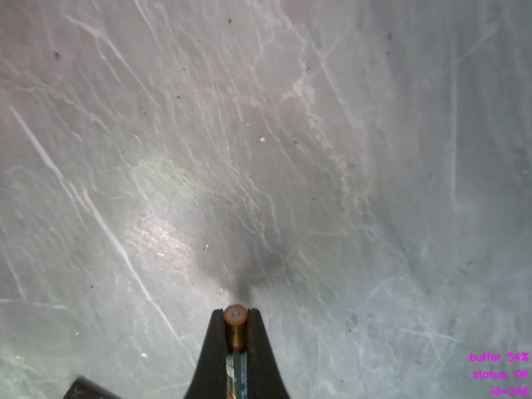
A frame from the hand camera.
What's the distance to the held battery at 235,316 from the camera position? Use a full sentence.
The camera sees the held battery at 235,316 at a depth of 8.6 cm.

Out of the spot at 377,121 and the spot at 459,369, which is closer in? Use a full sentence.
Between the spot at 377,121 and the spot at 459,369, the lens is nearest to the spot at 377,121.

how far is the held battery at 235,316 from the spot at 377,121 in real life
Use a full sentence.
The spot at 377,121 and the held battery at 235,316 are 9.3 cm apart.

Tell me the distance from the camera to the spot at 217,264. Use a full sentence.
Along the camera's viewing axis, the spot at 217,264 is 10.7 cm out.

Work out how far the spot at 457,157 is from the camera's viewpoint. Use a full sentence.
The spot at 457,157 lies at roughly 10.5 cm from the camera.

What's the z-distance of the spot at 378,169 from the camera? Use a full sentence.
The distance from the camera to the spot at 378,169 is 10.3 cm.

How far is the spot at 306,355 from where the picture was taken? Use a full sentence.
The range from the camera to the spot at 306,355 is 12.6 cm.

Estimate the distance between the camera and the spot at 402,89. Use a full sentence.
From the look of it, the spot at 402,89 is 9.5 cm from the camera.

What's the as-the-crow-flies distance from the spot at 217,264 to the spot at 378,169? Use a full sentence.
Measured point to point, the spot at 217,264 and the spot at 378,169 are 8.3 cm apart.

